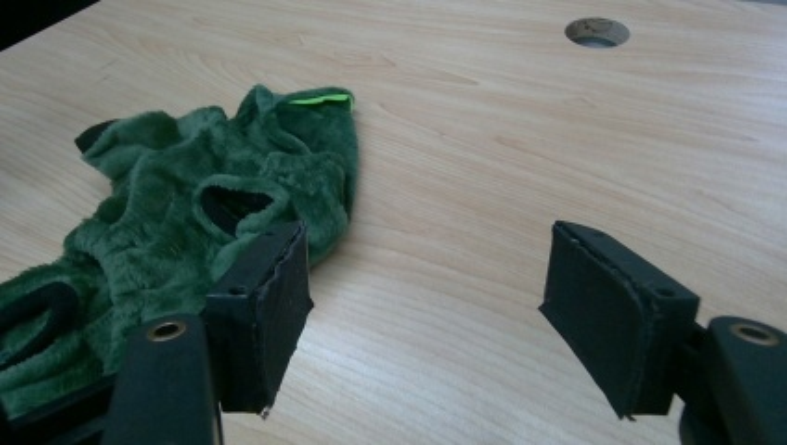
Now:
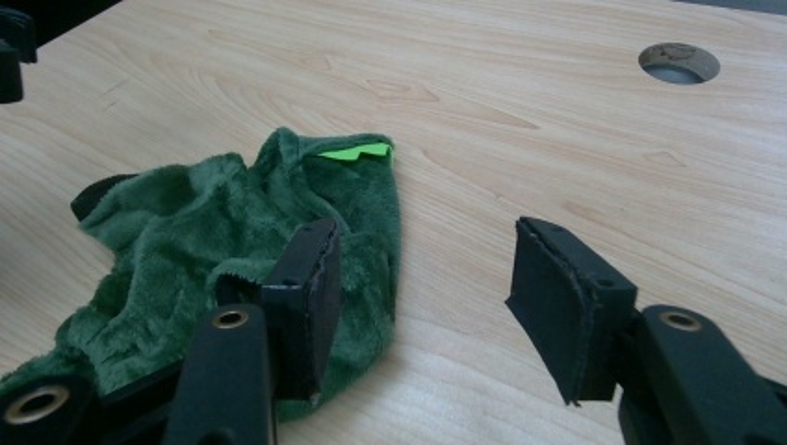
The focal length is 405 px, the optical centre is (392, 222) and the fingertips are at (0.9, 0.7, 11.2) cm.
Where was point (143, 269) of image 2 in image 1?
[139, 185]
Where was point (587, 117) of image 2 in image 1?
[518, 74]
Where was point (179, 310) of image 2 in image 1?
[170, 215]
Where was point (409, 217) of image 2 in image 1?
[366, 153]
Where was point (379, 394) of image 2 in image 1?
[339, 279]
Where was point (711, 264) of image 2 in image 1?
[610, 175]
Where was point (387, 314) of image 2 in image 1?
[341, 205]
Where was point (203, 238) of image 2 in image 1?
[189, 166]
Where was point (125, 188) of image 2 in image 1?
[122, 125]
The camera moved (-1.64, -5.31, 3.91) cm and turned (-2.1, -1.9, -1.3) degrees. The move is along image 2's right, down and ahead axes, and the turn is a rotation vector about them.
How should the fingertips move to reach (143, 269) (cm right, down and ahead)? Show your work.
Match in image 1: (139, 185)
Lens distortion: small
With the camera's turn undone = (139, 185) rotated by (2.1, 1.9, 1.3) degrees = (157, 165)
Disparity in y = 165 - 269 = -104 px
Pixels from centre = 165 - 222 = -57 px
Depth = (focal length × move down - pixels from centre × move ahead) / disparity = (405 × (-5.31) - (-57) × 3.91) / (-104) = (-2150.55 - (-222.87)) / (-104) = -1927.68 / (-104) = 18.5 cm
Right of the camera = (x - centre x) × depth / focal length = (143 - 392) × 18.5 / 405 = -11.4 cm
Down from the camera = (y - centre y) × depth / focal length = (269 - 222) × 18.5 / 405 = 2.1 cm
Offset = (right, down, depth) - fingertips = (-11.4, 2.1, 18.5) - (0.9, 0.7, 11.2) = (-12.3, 1.4, 7.3) cm
Between the fingers? no
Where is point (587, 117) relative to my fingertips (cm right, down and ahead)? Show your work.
Match in image 1: (518, 74)
Lens distortion: small
With the camera's turn undone = (518, 74) rotated by (2.1, 1.9, 1.3) degrees = (538, 58)
Disparity in y = 58 - 117 = -59 px
Pixels from centre = 58 - 222 = -164 px
Depth = (focal length × move down - pixels from centre × move ahead) / disparity = (405 × (-5.31) - (-164) × 3.91) / (-59) = (-2150.55 - (-641.24)) / (-59) = -1509.31 / (-59) = 25.6 cm
Right of the camera = (x - centre x) × depth / focal length = (587 - 392) × 25.6 / 405 = 12.3 cm
Down from the camera = (y - centre y) × depth / focal length = (117 - 222) × 25.6 / 405 = -6.6 cm
Offset = (right, down, depth) - fingertips = (12.3, -6.6, 25.6) - (0.9, 0.7, 11.2) = (11.4, -7.3, 14.4) cm
Between the fingers? no
